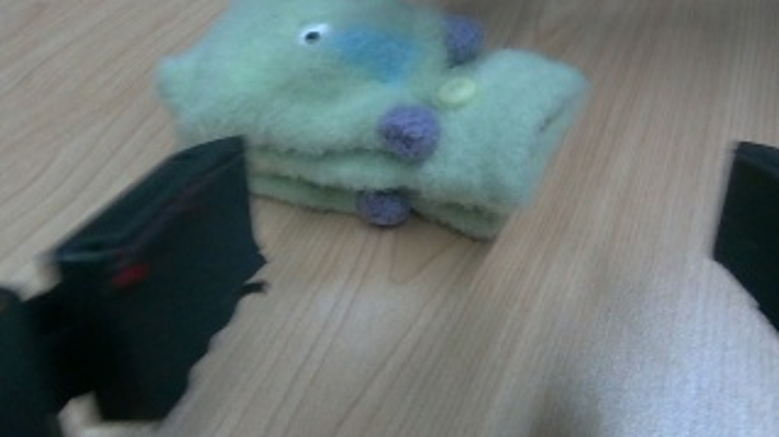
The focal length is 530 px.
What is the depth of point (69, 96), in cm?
20.5
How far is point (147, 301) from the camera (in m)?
0.063
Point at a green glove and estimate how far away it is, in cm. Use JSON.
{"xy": [367, 98], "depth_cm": 14.5}
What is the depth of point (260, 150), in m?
0.151
